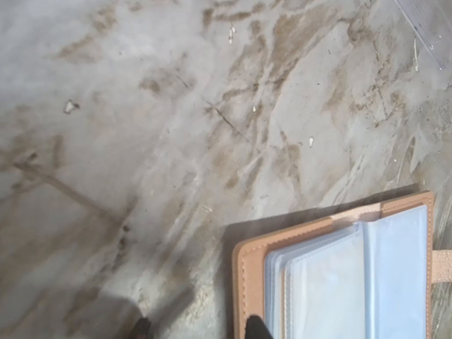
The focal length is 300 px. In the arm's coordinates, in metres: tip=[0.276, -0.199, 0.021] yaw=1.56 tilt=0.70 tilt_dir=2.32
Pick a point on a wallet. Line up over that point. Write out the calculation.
Wallet: pixel (336, 278)
Where the gripper would land: (184, 319)
Offset right in the picture ~ 0.072 m
Offset up in the picture ~ 0.003 m
Picture right, in the arm's axes = (cos(yaw), sin(yaw)) = (cos(1.56), sin(1.56)) = (0.011, 1.000)
Picture up, in the arm's axes = (-sin(yaw), cos(yaw)) = (-1.000, 0.011)
Move = offset right * picture right + offset up * picture up = 0.072 * (0.011, 1.000) + 0.003 * (-1.000, 0.011) = (-0.002, 0.072) m
Goal = tip + move = (0.276, -0.199) + (-0.002, 0.072) = (0.274, -0.127) m
Distance to move = sqrt((-0.002)**2 + 0.072**2) = 0.072 m
Lined up to begin with (within 0.02 m)? 0.072 >= 0.02, so no
